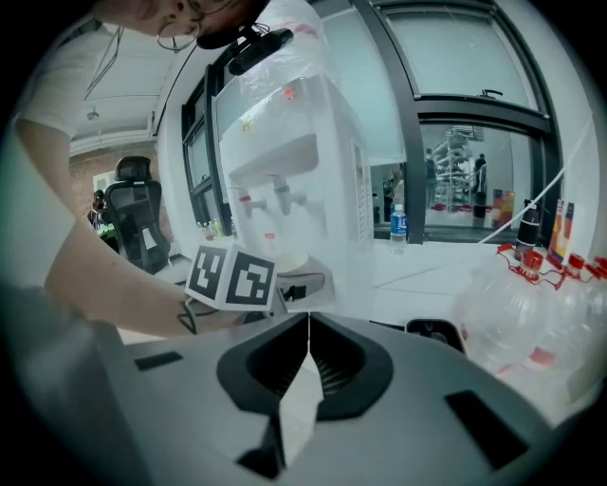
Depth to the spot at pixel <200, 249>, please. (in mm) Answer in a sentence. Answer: The camera's distance to the spot at pixel <200, 249> comes out to 138 mm.
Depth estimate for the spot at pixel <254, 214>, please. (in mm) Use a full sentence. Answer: The spot at pixel <254, 214> is at a depth of 329 mm.
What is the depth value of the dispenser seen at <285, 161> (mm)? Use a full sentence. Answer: The camera depth at the dispenser seen at <285, 161> is 225 mm.
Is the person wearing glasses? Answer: Yes, the person is wearing glasses.
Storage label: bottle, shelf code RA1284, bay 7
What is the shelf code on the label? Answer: The shelf code is RA1284.
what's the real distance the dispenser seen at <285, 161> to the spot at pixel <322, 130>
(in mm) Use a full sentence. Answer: The segment joining the dispenser seen at <285, 161> and the spot at pixel <322, 130> has a length of 87 mm.
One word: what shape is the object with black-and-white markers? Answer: Cube
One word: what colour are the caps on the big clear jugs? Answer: Red
